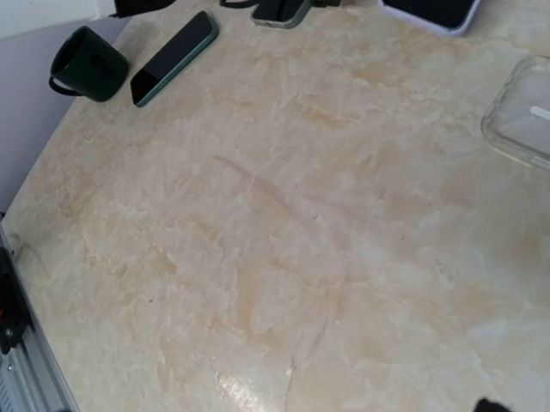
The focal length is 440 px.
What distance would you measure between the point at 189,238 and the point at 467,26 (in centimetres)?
30.4

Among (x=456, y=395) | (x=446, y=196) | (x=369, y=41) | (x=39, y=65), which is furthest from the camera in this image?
(x=39, y=65)

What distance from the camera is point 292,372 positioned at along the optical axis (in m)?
0.299

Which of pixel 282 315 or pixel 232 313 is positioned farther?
pixel 232 313

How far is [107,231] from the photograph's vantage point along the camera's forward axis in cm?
49.3

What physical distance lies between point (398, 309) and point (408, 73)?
7.49 inches

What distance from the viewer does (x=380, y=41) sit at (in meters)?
0.371

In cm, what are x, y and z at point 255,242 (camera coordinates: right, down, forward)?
(-1.3, 3.0, 36.3)

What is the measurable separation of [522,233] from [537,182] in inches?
1.38

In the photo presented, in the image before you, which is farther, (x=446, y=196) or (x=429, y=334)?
(x=446, y=196)

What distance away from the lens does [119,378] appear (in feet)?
1.290

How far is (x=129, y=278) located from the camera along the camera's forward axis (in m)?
0.439

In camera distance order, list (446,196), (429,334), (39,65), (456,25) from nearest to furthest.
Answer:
(429,334), (446,196), (456,25), (39,65)

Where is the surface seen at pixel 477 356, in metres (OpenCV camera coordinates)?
(0.122, 0.089, 0.237)

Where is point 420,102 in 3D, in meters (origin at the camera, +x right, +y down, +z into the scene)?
(0.116, -0.080, 0.324)

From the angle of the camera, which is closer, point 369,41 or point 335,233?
point 335,233

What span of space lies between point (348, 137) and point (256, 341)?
177 millimetres

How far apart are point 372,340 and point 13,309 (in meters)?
0.495

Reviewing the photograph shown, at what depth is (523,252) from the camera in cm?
24.3

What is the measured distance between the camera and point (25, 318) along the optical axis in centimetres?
52.1

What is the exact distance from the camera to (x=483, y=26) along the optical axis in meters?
0.316

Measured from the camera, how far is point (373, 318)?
11.11 inches

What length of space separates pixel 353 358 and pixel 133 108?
442 mm
